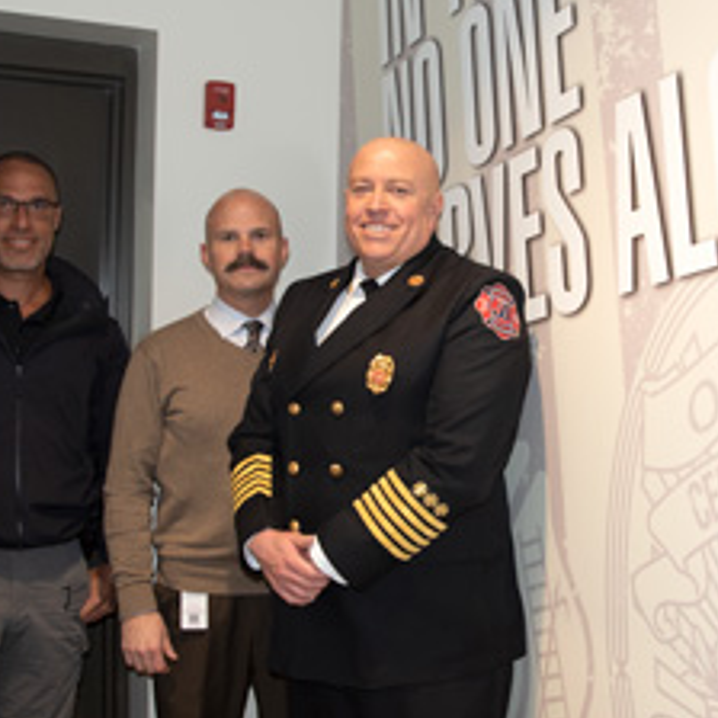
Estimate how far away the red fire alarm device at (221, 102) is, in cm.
295.3
